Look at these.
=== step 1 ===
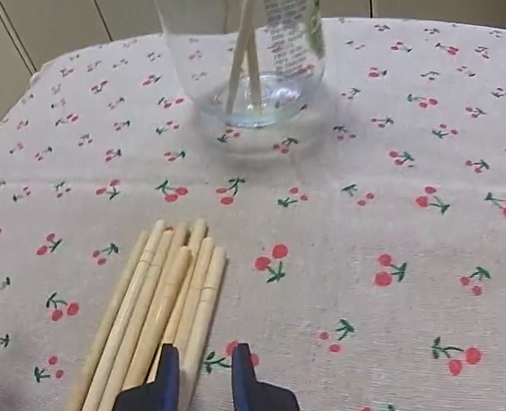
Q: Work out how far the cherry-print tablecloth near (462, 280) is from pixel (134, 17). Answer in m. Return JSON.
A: {"result_m": 1.128}
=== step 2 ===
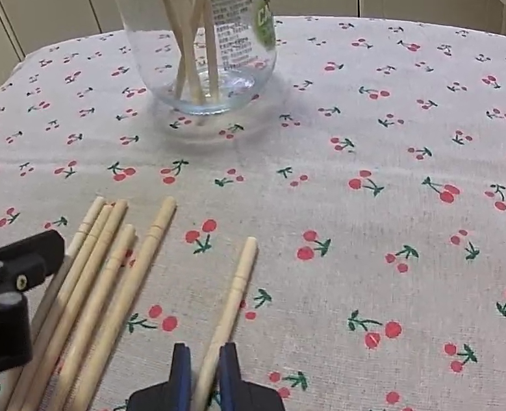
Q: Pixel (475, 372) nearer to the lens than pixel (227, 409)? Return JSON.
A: {"result": false}
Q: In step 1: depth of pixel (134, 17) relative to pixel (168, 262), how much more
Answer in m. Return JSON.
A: {"result_m": 0.863}
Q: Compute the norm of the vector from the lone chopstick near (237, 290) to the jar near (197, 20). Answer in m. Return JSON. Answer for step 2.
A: {"result_m": 0.132}
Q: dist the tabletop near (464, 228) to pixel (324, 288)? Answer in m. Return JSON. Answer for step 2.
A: {"result_m": 0.068}
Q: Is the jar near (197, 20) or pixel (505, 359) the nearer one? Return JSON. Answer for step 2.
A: {"result": "pixel (505, 359)"}
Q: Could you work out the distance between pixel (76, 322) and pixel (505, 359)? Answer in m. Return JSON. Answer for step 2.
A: {"result_m": 0.163}
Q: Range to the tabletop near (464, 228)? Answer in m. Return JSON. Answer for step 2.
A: {"result_m": 0.153}
